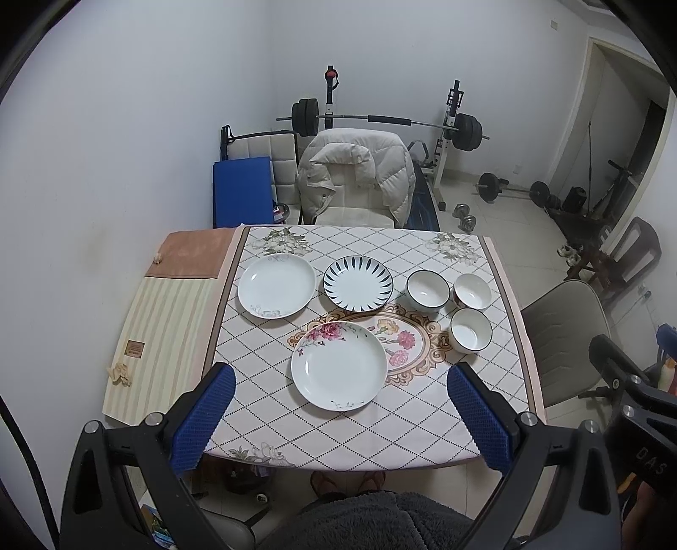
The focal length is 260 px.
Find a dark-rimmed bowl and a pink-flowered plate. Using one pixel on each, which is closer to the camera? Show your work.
Dark-rimmed bowl: pixel (427, 290), depth ≈ 65.9 cm
Pink-flowered plate: pixel (339, 365), depth ≈ 54.5 cm
Comparison: 54.5 < 65.9
Closer to the camera: pink-flowered plate
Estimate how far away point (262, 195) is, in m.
1.142
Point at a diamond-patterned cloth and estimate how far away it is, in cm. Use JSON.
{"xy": [271, 406], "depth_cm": 48.7}
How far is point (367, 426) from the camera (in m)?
0.466
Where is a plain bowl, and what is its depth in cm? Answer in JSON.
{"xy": [472, 291], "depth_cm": 65.8}
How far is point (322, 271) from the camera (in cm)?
69.6
